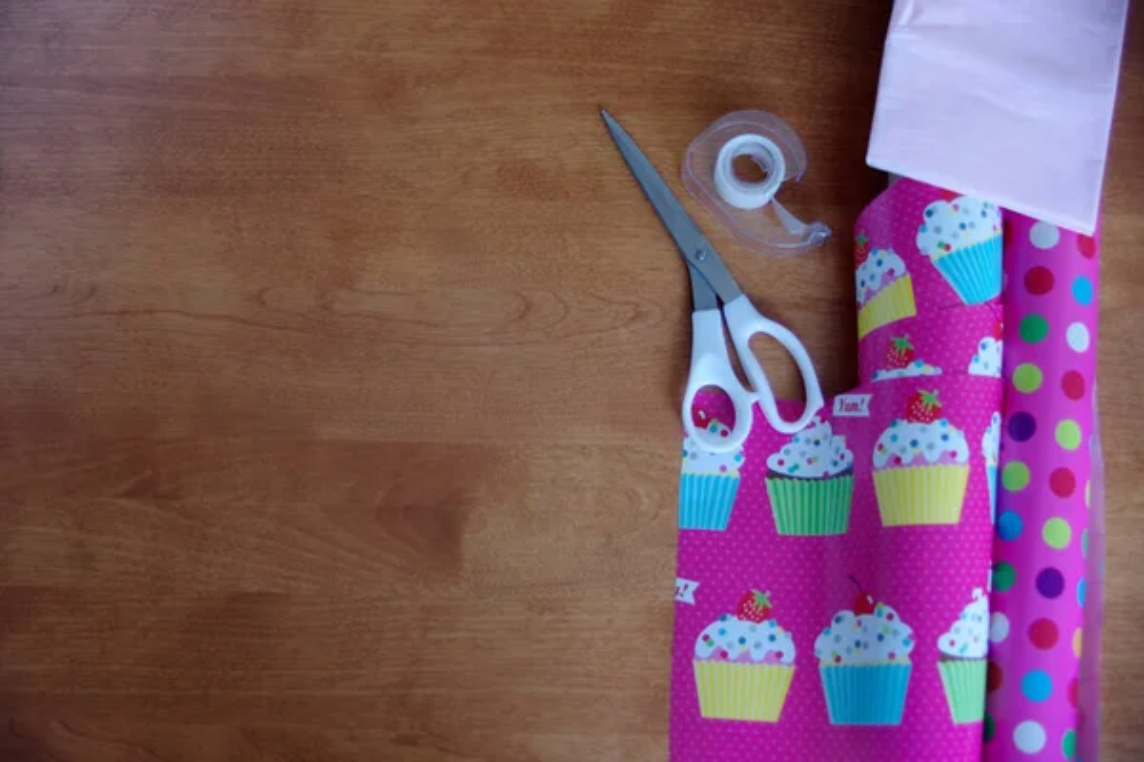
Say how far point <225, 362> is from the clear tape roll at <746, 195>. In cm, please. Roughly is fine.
approximately 29 centimeters
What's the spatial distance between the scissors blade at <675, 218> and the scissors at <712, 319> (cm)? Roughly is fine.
approximately 6 centimeters
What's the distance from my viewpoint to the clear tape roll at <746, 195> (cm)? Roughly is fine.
approximately 85 centimeters
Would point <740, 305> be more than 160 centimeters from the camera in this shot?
no
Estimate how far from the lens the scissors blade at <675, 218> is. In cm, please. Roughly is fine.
approximately 85 centimeters
